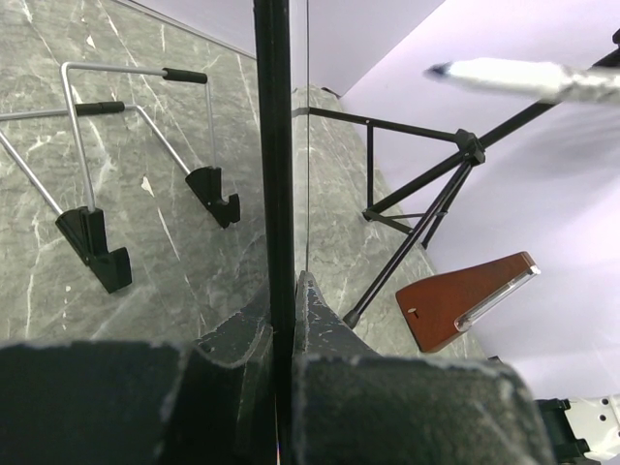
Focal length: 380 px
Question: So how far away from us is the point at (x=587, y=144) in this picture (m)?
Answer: 0.68

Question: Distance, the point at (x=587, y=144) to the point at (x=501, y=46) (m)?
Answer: 0.25

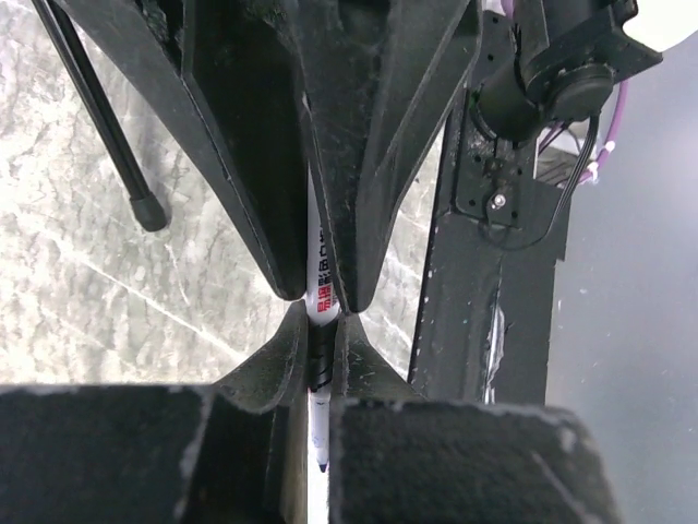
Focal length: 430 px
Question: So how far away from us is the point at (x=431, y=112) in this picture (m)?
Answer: 0.11

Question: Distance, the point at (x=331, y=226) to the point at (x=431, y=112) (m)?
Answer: 0.04

